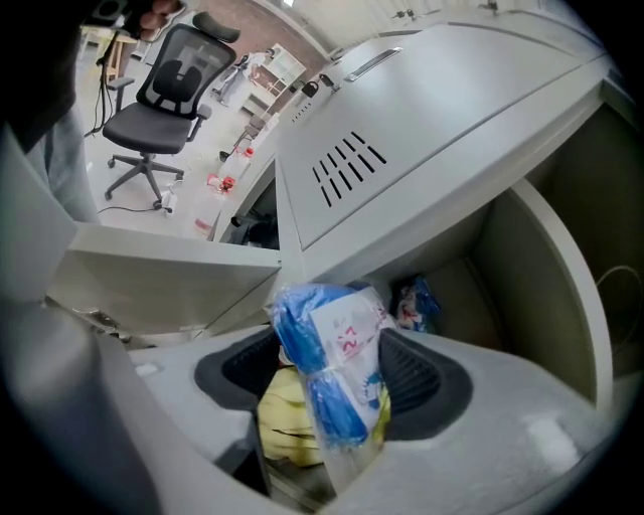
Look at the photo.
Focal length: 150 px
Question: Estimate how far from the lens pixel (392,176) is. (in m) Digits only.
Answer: 0.094

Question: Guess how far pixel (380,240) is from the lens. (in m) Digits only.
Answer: 0.094

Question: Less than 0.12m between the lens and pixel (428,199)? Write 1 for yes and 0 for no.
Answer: 1

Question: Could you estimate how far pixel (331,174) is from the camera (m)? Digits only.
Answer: 0.136

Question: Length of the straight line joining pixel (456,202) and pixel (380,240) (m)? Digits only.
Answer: 0.053

